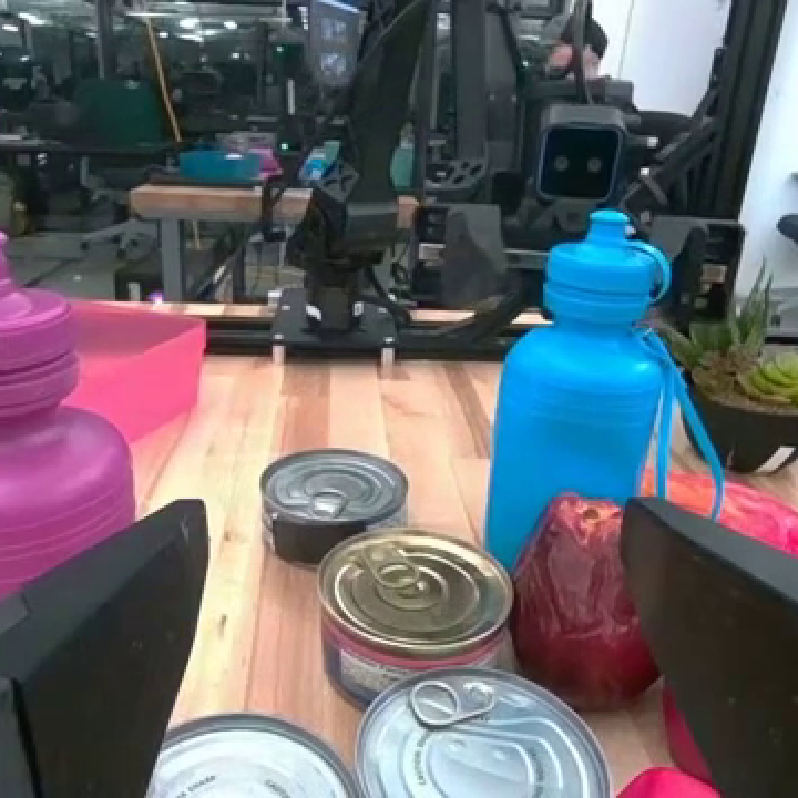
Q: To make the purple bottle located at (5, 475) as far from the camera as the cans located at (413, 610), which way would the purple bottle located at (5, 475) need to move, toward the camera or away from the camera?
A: Away from the camera.
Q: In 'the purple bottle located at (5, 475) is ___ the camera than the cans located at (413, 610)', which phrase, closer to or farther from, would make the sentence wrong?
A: Farther from.
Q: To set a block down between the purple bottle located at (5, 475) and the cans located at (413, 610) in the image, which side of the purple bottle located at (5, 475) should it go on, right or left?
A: Right.
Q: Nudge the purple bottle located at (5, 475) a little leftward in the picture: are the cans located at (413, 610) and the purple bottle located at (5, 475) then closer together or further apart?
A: Further apart.
